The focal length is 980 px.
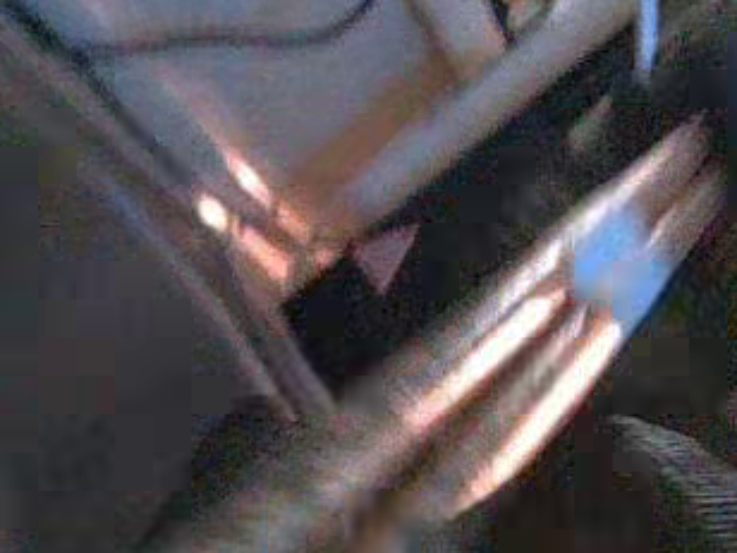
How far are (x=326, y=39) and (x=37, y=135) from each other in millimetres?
233

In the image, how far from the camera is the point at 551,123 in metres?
0.564

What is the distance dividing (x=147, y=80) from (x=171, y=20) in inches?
1.52

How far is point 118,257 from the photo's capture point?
0.504m

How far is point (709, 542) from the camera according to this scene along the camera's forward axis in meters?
0.076

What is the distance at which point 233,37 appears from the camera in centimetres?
60.9

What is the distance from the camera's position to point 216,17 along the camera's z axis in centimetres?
59.4

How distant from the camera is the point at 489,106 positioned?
583mm

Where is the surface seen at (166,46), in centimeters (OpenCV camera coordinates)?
(-12.0, -13.5, 59.1)

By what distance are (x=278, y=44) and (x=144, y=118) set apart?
0.097 m

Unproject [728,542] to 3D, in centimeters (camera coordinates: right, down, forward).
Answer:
(2.9, 2.1, 7.5)

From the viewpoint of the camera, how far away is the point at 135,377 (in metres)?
0.501

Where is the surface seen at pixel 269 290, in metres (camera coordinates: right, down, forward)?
(-0.060, 0.010, 0.592)

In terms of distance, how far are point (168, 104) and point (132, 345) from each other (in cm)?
17.9

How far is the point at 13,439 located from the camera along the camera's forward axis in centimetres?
50.2

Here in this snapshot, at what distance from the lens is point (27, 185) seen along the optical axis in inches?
18.85

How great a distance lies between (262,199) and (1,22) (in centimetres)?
23.8
